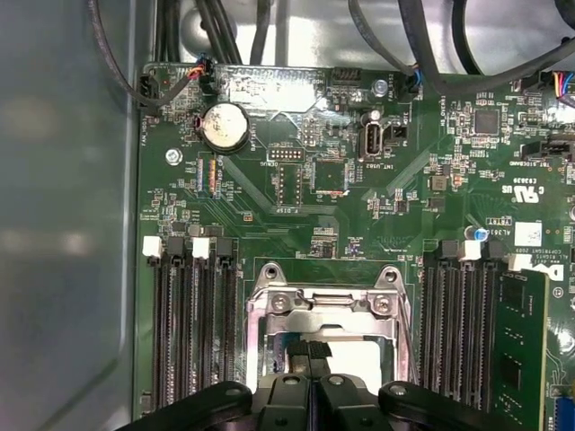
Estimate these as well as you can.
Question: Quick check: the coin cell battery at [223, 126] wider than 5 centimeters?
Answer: Nope

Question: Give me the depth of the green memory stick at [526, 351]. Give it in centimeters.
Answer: 14.5 centimeters

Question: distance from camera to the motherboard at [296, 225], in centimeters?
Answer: 16.7 centimeters

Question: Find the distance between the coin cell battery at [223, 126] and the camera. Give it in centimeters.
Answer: 15.9 centimeters

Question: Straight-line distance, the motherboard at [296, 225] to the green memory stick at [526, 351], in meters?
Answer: 0.109 meters

